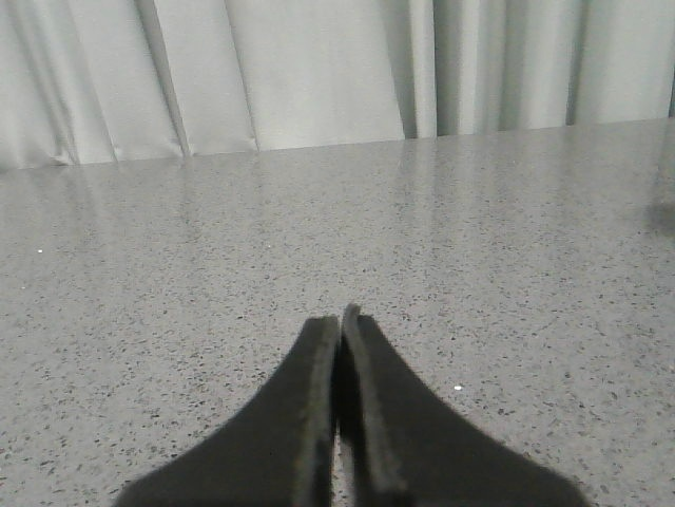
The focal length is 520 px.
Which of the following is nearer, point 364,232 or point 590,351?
point 590,351

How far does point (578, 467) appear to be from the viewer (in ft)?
0.62

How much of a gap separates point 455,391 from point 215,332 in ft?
0.44

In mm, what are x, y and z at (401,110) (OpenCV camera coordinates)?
(81, -154, 667)

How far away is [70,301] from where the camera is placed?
0.33 metres

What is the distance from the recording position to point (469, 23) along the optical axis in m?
0.64

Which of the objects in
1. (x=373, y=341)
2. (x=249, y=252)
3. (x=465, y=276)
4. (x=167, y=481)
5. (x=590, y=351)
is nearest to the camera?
(x=167, y=481)

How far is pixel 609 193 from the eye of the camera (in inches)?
17.46

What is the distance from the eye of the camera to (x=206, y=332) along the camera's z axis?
0.950 feet

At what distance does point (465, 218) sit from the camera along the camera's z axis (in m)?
0.41

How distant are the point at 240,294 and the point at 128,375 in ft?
0.28

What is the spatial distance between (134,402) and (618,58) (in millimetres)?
691

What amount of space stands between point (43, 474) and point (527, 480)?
20.9 centimetres

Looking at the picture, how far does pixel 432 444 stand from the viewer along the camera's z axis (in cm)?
6.8

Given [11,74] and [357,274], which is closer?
[357,274]

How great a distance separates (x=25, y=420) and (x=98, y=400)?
1.20 inches

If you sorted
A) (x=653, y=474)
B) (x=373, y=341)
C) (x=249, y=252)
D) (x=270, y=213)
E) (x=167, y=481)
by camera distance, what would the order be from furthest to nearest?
(x=270, y=213) > (x=249, y=252) > (x=653, y=474) > (x=373, y=341) > (x=167, y=481)

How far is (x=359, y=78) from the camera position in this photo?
63.1 centimetres

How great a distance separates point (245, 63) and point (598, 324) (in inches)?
19.75

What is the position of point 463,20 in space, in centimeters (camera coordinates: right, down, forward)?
(15.3, -25.7, 63.8)

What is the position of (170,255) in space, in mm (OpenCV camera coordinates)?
(-127, 19, 391)

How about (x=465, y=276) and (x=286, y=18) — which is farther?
(x=286, y=18)

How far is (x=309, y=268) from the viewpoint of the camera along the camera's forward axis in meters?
0.35
